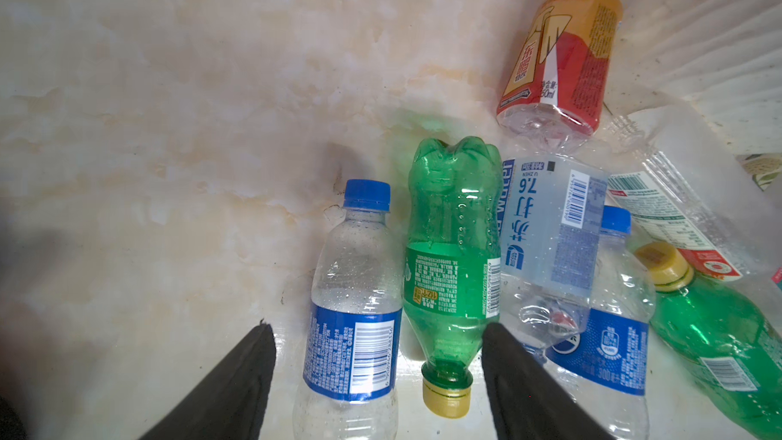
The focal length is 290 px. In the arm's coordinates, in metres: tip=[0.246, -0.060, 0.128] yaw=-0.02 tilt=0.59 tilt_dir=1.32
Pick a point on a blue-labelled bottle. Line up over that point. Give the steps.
Blue-labelled bottle: at (350, 312)
Going straight down, the gripper lands at: (356, 292)
Error right in the picture ≈ -0.004 m
Error up in the picture ≈ -0.009 m
Picture right, in the arm's axes = (cos(yaw), sin(yaw)) = (cos(-0.02), sin(-0.02)) = (1.000, -0.020)
Picture up, in the arm's axes = (-sin(yaw), cos(yaw)) = (0.020, 1.000)
Move = error right × picture right + error up × picture up = -0.004 × (1.000, -0.020) + (-0.009) × (0.020, 1.000) = (-0.004, -0.009) m
Goal = tip + move = (0.246, -0.060) + (-0.004, -0.009) = (0.242, -0.069) m
Length of the move = √((-0.004)² + (-0.009)²) = 0.010 m
Lined up before moving (within 0.02 m)? 0.010 < 0.02, so yes
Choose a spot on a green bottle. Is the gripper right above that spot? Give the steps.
Green bottle: at (448, 245)
Going straight down, the gripper lands at: (356, 292)
Error right in the picture ≈ 0.052 m
Error up in the picture ≈ 0.023 m
Picture right, in the arm's axes = (cos(yaw), sin(yaw)) = (cos(-0.02), sin(-0.02)) = (1.000, -0.020)
Picture up, in the arm's axes = (-sin(yaw), cos(yaw)) = (0.020, 1.000)
Move = error right × picture right + error up × picture up = 0.052 × (1.000, -0.020) + 0.023 × (0.020, 1.000) = (0.052, 0.022) m
Goal = tip + move = (0.246, -0.060) + (0.052, 0.022) = (0.298, -0.038) m
Length of the move = √(0.052² + 0.022²) = 0.056 m
Lined up (within 0.02 m)? 0.056 ≥ 0.02, so no
